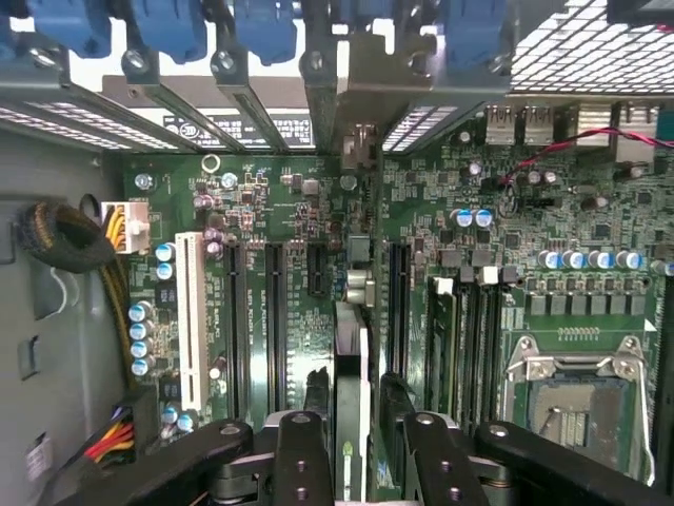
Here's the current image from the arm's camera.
The z-distance from the camera to the surface at (211, 202) is twenty centimetres.
The Euclidean distance from the surface at (578, 304) to the surface at (211, 202) measures nineteen centimetres.
The distance between the lens and the surface at (97, 479) is sixteen centimetres.
In this image, the depth of the surface at (526, 421) is roughly twenty-two centimetres.
The surface at (526, 421) lies at a distance from the surface at (476, 232) of about ten centimetres.
The distance separating the surface at (97, 479) and the surface at (36, 132) is roughly thirteen centimetres.
The nearer to the camera, of the surface at (205, 86) and the surface at (578, 304), is the surface at (205, 86).
